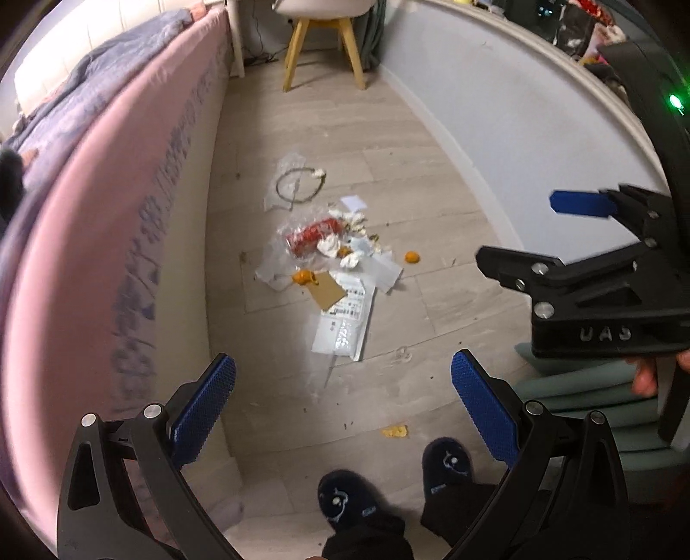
Does this frame include the white mailer bag?

yes

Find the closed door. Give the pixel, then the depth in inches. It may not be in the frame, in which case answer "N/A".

N/A

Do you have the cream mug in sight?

no

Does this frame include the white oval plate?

no

Which is nearer to us in this shot, the point at (x=162, y=410) or the point at (x=395, y=110)?

point at (x=162, y=410)

Let me know the depth of the red can. Use inches. Leave out the unit. It may not be in the frame, in which case answer "N/A".

26.2

Point to the brown card, then give the depth in inches. It may not be in the frame, in which case answer "N/A".

(x=329, y=292), 25.3in

Let me know the depth of the yellow scrap located at (x=395, y=431). Use inches. Leave out the unit. It may not be in the frame, in which case answer "N/A".

20.9

